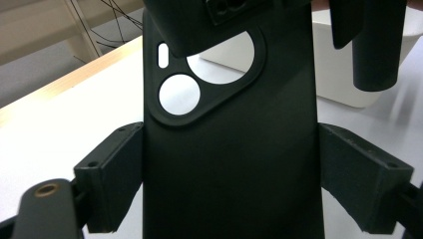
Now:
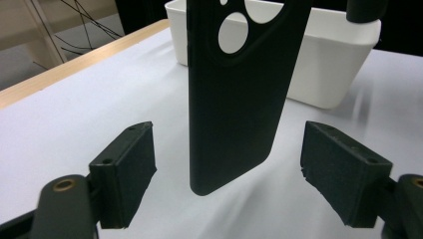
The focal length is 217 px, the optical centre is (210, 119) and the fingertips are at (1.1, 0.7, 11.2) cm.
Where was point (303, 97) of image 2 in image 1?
[333, 95]
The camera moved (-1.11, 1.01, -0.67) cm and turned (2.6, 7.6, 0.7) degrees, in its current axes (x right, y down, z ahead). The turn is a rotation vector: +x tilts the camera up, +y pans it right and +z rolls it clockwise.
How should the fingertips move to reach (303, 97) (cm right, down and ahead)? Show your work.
Same point in image 1: (333, 95)
Lens distortion: small
With the camera's turn undone = (333, 95) rotated by (-2.6, -7.6, -0.7) degrees = (297, 105)
Disparity in y = 105 - 97 = 8 px, too small to triangulate
Depth: about 28.6 cm
Right of the camera = (x - centre x) * depth / focal length = (303 - 210) * 28.6 / 217 = 12.3 cm
Down from the camera = (y - centre y) * depth / focal length = (97 - 119) * 28.6 / 217 = -2.9 cm
Offset = (right, down, depth) - fingertips = (12.3, -2.9, 28.6) - (1.1, 0.7, 11.2) = (11.2, -3.6, 17.4) cm
Between the fingers? no
